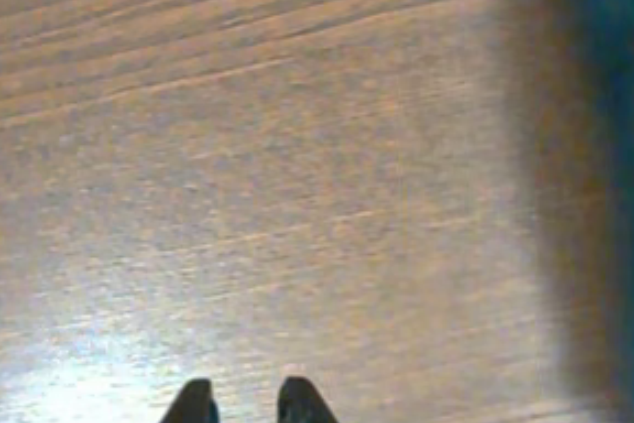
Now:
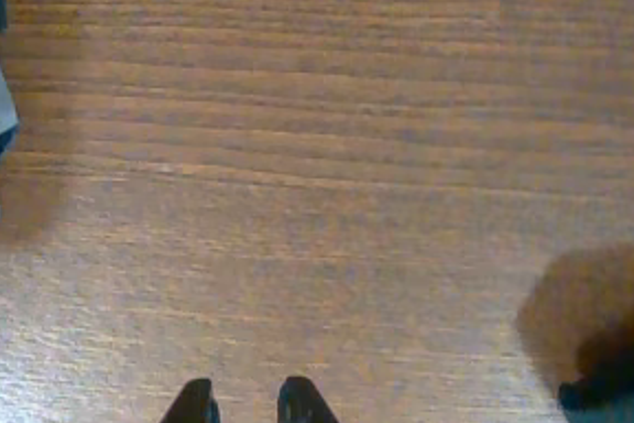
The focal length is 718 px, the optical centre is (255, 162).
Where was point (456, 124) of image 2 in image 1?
[103, 34]
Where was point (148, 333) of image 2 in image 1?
out of view
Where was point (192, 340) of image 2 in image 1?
out of view
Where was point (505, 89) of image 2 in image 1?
out of view
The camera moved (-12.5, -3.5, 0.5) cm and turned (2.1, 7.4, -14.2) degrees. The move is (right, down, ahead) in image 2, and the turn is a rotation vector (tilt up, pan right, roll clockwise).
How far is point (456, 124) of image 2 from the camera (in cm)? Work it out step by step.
In image 1: (103, 34)
Lens distortion: small
With the camera's turn undone = (103, 34) rotated by (-2.1, -7.4, 14.2) degrees = (40, 11)
Disparity in x = 40 - 456 = -416 px
Pixels from centre = 40 - 255 = -215 px
Depth = (focal length · move right - pixels from centre · move ahead) / disparity = (718 · (-12.5) - (-215) · 0.5) / (-416) = (-8975 - (-107.5)) / (-416) = -8867.5 / (-416) = 21.3 cm
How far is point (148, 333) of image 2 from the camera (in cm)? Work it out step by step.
In image 1: out of view, so can't triangulate
Estimated depth ≈ 23.9 cm
